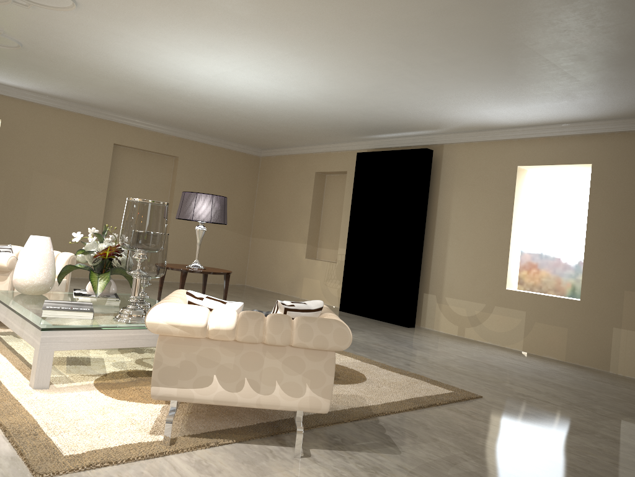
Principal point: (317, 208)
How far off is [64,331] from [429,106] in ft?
13.3

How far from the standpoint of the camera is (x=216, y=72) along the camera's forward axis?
527 cm

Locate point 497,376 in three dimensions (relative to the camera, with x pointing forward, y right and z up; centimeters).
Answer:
(429, 141, -130)

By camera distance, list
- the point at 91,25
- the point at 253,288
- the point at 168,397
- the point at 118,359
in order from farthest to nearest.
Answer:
the point at 253,288
the point at 91,25
the point at 118,359
the point at 168,397

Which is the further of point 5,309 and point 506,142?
point 506,142

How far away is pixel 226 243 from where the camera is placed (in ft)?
30.1

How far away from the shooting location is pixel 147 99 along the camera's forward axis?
6.72 m

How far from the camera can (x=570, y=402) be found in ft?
12.1

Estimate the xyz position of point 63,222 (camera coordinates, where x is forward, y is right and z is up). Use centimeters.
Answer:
(747, -345, -19)

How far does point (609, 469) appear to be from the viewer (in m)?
2.50

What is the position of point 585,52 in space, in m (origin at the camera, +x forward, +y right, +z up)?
(3.75, 1.83, 1.07)

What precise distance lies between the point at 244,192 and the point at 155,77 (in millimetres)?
3877

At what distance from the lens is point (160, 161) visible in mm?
8521

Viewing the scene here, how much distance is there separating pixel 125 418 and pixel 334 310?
16.5ft

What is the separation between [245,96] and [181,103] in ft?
3.72

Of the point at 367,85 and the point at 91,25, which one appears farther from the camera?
the point at 367,85

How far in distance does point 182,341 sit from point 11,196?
19.3 feet

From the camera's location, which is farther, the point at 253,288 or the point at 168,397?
the point at 253,288

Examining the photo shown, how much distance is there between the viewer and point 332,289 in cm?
786

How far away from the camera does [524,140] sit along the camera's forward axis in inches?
234

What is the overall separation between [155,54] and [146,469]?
3.86 m

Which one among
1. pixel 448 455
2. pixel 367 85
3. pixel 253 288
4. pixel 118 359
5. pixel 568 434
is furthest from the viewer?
pixel 253 288

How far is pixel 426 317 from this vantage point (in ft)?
21.7
